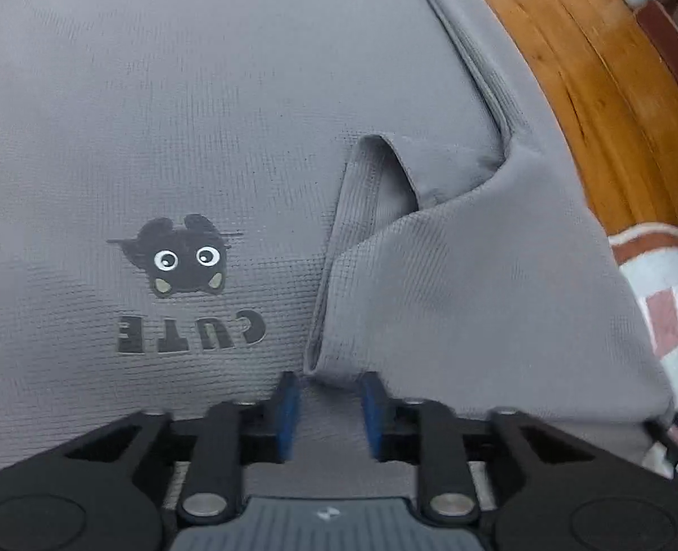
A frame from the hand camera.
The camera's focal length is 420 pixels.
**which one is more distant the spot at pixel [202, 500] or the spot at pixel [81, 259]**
the spot at pixel [81, 259]

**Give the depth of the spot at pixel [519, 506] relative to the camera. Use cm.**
5.6 centimeters

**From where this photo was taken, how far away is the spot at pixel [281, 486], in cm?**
14.4 centimeters

